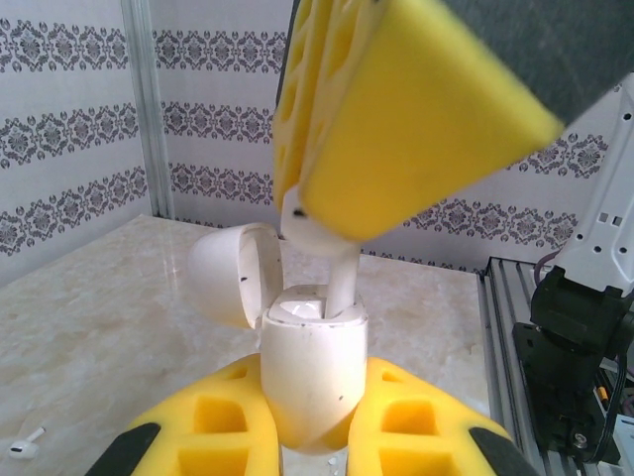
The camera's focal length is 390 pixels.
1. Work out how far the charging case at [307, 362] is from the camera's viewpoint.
~73 mm
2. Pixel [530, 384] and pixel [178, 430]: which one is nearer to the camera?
pixel [178, 430]
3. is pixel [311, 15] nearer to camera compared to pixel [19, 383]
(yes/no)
yes
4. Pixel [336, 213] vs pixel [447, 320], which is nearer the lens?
pixel [336, 213]
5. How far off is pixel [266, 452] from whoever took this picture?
~63 mm
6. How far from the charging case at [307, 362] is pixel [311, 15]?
~76 mm
